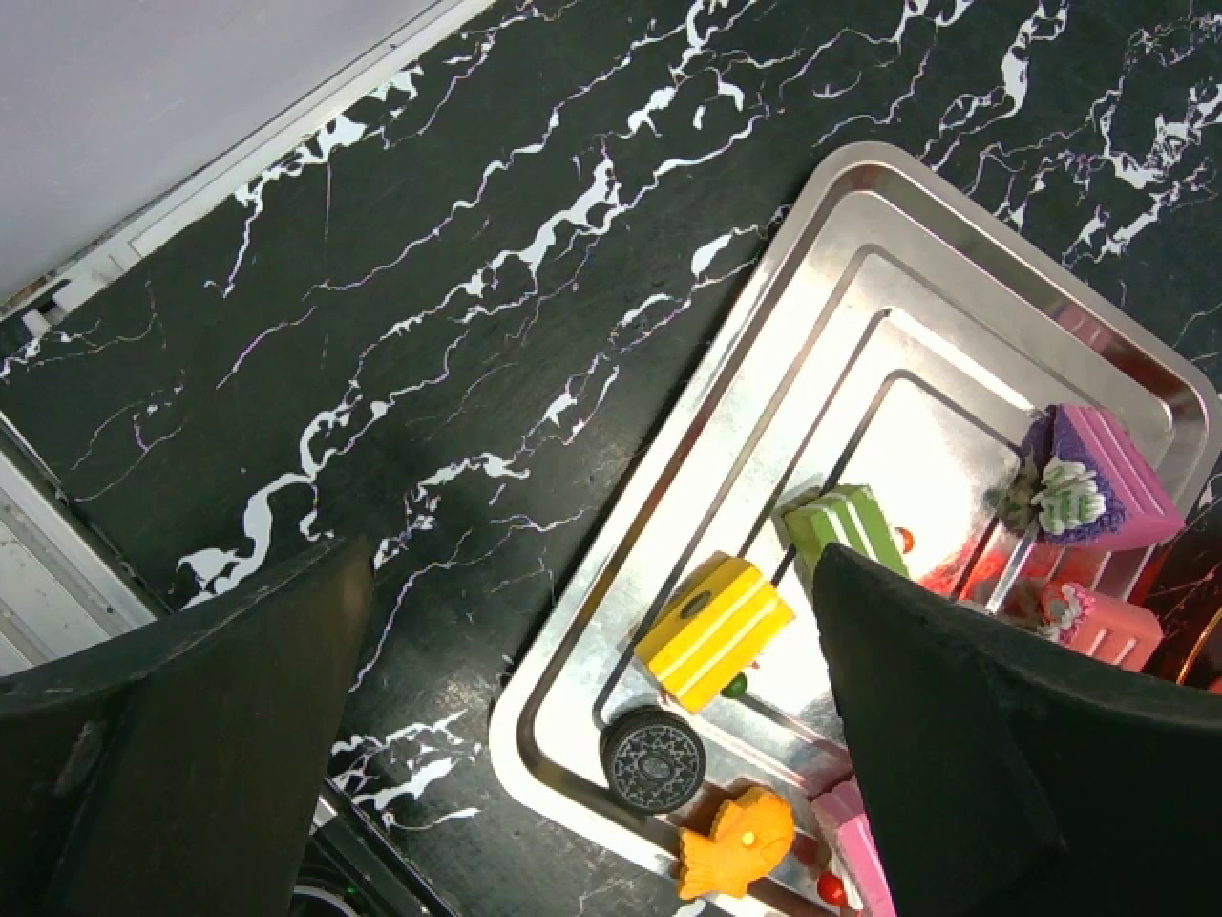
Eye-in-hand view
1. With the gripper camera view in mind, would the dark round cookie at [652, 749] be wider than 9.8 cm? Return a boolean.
False
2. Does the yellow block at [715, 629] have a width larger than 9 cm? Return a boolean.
False
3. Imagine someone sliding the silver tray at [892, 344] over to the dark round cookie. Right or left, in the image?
Left
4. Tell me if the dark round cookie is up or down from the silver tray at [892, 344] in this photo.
Down
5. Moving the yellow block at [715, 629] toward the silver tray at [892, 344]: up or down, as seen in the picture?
Up
